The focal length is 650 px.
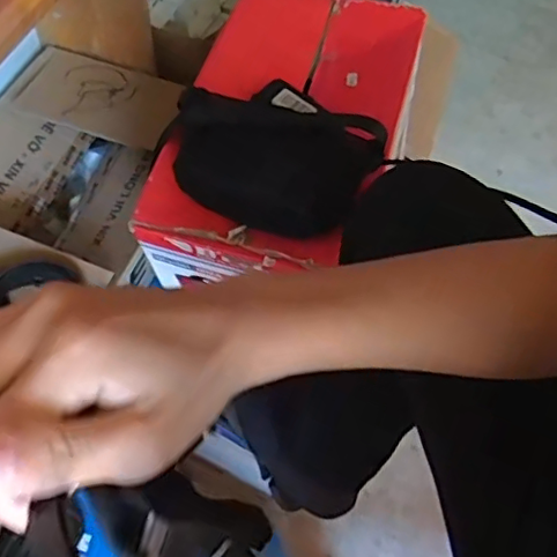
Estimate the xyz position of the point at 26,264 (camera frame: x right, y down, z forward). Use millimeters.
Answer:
(-300, -22, 778)

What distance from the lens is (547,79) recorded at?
158.0cm

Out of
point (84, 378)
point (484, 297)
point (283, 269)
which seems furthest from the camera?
point (283, 269)

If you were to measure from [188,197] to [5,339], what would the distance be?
420 millimetres

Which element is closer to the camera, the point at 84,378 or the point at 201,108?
the point at 84,378

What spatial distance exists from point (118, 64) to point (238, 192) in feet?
1.580

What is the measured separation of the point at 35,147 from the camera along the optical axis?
3.068 feet

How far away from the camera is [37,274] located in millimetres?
777

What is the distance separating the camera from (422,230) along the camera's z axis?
1.556 feet

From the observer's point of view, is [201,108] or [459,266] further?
[201,108]

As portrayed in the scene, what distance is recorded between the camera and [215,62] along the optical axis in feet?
2.673

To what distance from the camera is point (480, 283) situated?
35.4 cm

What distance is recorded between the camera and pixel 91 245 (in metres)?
0.875

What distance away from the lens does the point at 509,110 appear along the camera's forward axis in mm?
1506

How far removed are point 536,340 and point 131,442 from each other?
22.1 cm

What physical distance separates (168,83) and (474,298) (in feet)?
2.409

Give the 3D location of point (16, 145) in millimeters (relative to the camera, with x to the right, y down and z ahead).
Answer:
(-384, -198, 926)

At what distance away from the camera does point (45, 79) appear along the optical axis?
0.958m

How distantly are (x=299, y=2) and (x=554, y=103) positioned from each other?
0.998 metres

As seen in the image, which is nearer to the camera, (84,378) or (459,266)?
(84,378)

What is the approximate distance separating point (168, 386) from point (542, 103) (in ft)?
4.956

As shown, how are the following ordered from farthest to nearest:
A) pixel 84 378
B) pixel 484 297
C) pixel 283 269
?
pixel 283 269 > pixel 484 297 > pixel 84 378

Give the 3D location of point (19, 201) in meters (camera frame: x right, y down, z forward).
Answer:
(-0.367, -0.112, 0.908)
